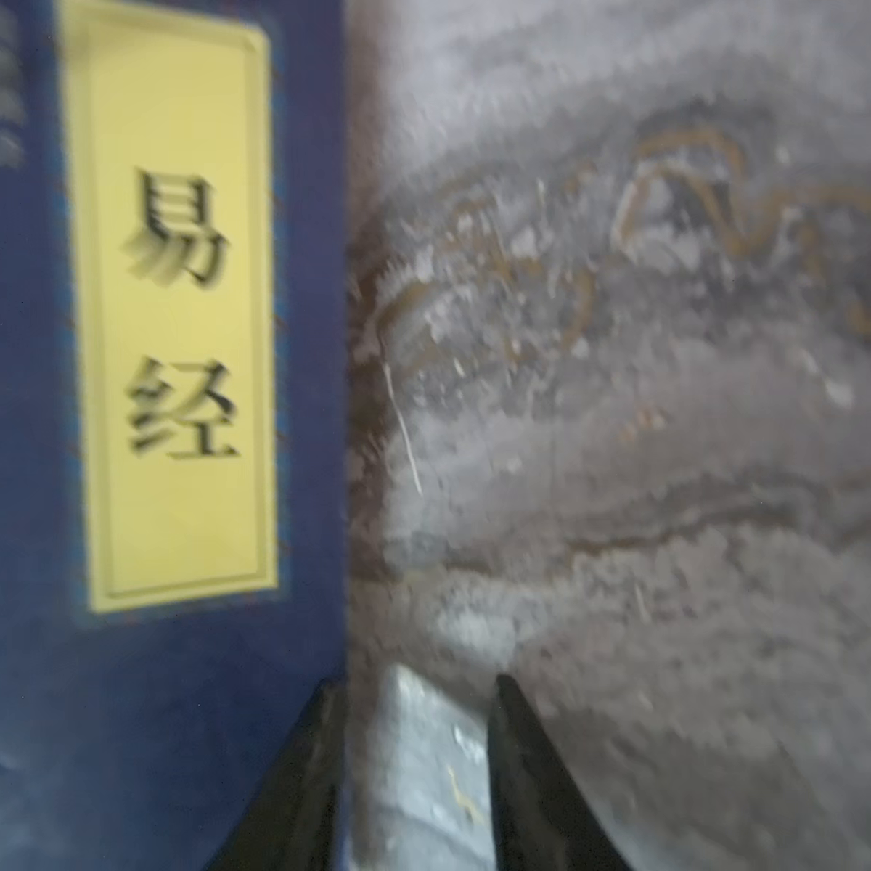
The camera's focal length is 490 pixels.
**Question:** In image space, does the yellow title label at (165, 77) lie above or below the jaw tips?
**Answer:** above

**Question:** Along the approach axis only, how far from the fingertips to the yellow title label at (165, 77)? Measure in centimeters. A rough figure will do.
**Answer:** 3

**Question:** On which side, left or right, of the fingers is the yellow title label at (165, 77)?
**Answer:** left

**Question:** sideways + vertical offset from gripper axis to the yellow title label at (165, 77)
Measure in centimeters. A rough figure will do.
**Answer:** 4 to the left, 10 up

